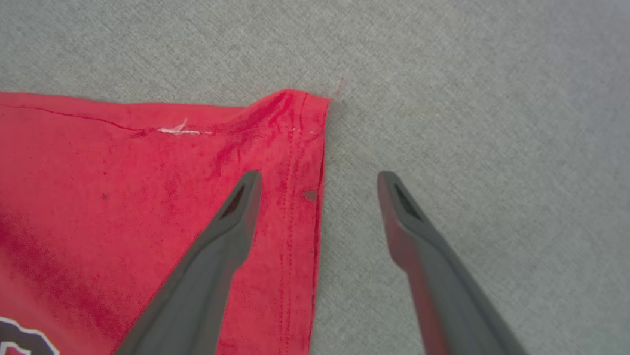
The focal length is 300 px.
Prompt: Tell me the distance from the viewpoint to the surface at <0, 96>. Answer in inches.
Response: I'd say 5.9 inches.

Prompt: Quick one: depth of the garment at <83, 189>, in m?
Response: Close to 0.157 metres.

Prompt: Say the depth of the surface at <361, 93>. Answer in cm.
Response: Depth: 16.4 centimetres.

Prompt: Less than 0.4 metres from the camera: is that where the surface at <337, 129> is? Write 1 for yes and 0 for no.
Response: 1

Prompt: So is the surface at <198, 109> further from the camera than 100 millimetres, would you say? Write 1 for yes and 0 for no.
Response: 1

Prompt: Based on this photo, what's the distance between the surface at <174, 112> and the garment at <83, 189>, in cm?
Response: Around 6.5 centimetres, point to point.

